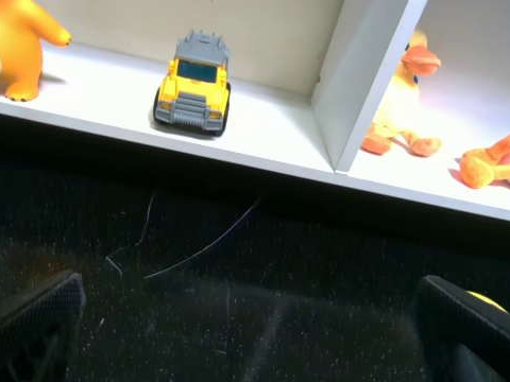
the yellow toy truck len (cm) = 8
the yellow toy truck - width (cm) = 5
